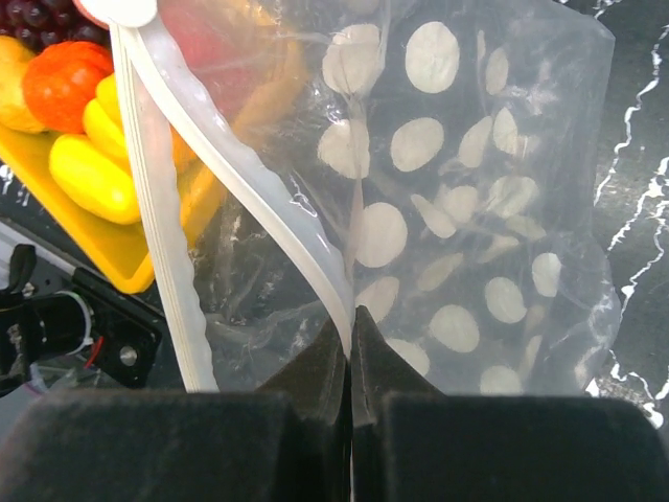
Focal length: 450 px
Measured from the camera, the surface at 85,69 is 0.39 meters away.
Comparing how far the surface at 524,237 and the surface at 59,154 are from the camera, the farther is the surface at 59,154.
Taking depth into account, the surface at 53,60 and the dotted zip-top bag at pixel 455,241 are 0.37 meters apart.
